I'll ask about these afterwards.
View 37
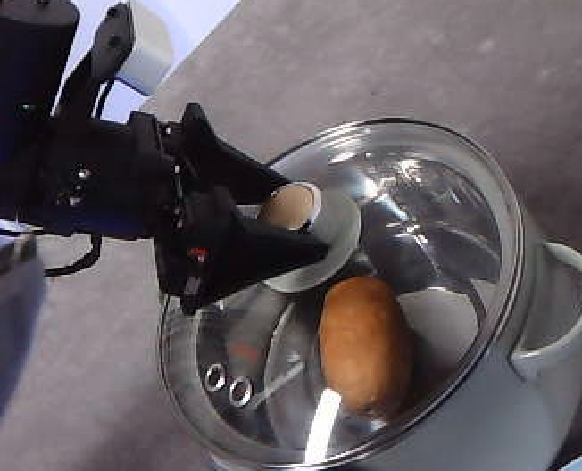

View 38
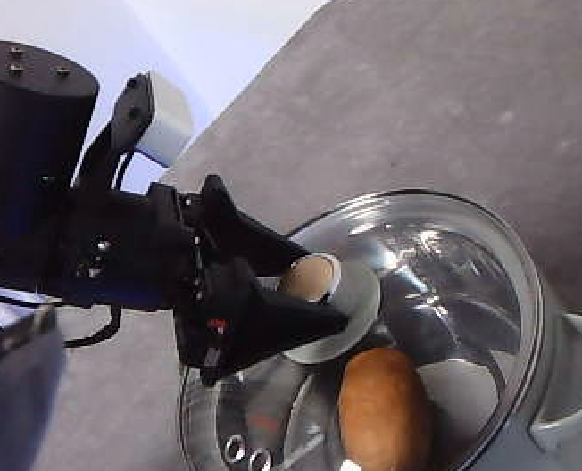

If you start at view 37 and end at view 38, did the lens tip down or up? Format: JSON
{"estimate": "up"}
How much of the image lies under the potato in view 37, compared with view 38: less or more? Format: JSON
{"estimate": "more"}
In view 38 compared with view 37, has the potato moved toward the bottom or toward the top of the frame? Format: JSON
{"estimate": "toward the bottom"}
